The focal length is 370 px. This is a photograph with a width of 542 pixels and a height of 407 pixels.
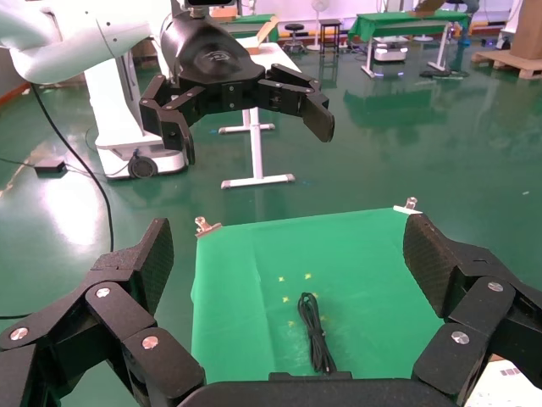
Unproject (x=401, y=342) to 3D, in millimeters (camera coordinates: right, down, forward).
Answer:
(234, 248, 660)

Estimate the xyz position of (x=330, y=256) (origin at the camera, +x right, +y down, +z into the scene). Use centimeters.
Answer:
(13.7, 12.2, 85.5)

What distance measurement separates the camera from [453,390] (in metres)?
0.068

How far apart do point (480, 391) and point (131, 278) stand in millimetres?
649

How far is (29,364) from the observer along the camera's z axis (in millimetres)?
76

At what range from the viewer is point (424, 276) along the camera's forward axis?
5.28 inches

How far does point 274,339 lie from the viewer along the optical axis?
66.8 centimetres

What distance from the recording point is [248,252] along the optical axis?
87.2cm

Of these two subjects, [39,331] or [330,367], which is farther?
[330,367]

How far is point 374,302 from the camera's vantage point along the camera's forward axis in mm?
739

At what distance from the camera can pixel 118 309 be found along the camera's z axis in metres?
0.092

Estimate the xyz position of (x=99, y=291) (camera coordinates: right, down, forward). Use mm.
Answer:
(-46, 24, 98)

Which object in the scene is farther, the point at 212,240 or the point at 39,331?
the point at 212,240

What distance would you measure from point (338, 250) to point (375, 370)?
0.312 metres

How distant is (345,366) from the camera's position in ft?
2.033

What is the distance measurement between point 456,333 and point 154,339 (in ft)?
0.220

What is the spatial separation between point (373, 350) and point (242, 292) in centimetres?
27.7

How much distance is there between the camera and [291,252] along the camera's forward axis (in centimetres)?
86.9

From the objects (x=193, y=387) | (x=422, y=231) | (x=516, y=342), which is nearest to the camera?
(x=193, y=387)

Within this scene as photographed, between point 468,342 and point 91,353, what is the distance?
0.302 ft

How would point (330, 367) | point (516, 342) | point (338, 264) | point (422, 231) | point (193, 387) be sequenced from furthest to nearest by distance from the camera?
point (338, 264) > point (330, 367) > point (422, 231) > point (516, 342) > point (193, 387)

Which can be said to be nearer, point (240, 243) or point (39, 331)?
point (39, 331)

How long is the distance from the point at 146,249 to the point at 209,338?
23.74 inches
